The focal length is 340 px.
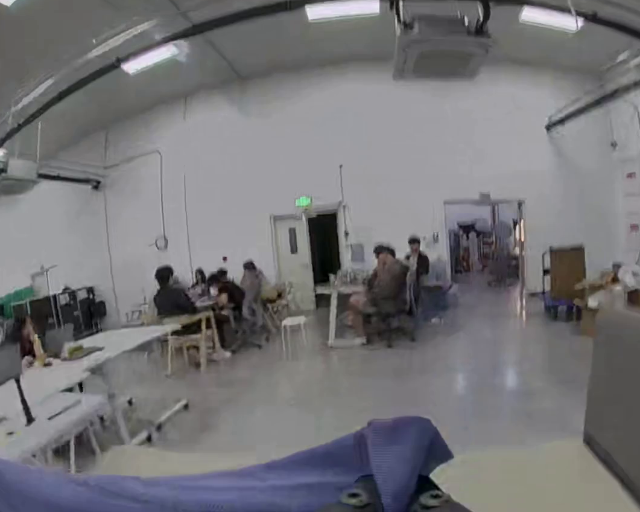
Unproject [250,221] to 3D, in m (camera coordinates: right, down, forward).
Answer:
(-1.473, -0.751, 7.209)

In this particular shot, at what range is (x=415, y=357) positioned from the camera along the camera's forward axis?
3520mm

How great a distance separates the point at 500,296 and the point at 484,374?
421.4 centimetres

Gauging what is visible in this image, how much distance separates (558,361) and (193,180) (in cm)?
753.7

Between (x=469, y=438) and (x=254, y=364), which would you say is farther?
(x=254, y=364)

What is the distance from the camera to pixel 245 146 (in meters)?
7.214

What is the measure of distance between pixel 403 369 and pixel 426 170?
460.3cm

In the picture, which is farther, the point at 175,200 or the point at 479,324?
the point at 175,200

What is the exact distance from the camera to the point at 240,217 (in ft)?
23.755

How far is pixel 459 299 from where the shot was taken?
6.200 metres

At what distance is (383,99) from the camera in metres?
6.701

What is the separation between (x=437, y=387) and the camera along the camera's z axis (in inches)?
104.72

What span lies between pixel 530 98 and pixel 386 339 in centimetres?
611.8

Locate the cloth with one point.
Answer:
(392, 486)

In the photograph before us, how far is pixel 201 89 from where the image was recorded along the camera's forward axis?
288.93 inches

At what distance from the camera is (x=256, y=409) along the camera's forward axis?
103.42 inches

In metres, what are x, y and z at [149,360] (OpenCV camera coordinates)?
(-2.679, 1.442, 4.757)

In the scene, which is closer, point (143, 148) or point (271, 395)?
point (271, 395)
